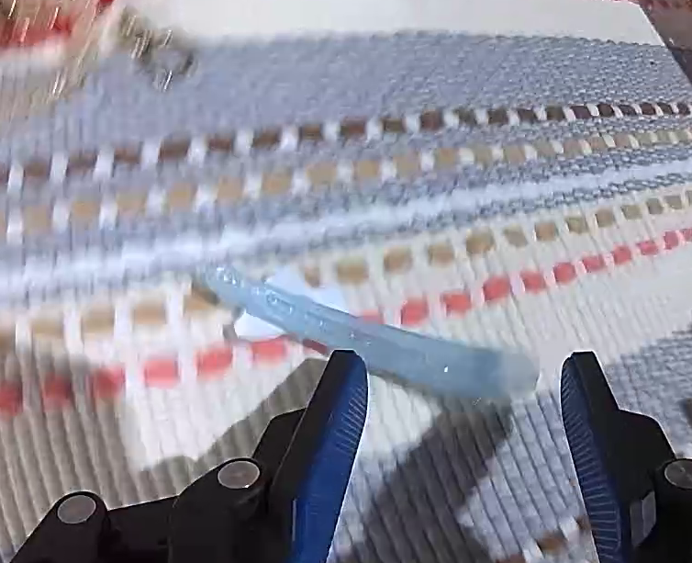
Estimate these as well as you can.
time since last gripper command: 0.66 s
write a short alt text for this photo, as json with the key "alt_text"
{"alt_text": "a gripper with two open fingers reaching toward a long, translucent pale blue object on a striped woven cloth"}
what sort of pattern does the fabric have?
it has woven stripes in grey and cream, with dashed lines of brown, tan and red.
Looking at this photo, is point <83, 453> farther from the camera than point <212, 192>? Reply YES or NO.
NO
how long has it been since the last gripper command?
0.66 s
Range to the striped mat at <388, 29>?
17.8 centimetres
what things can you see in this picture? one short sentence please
there's a long pale blue translucent object, a small white piece under it, a striped woven cloth and two gripper fingers.
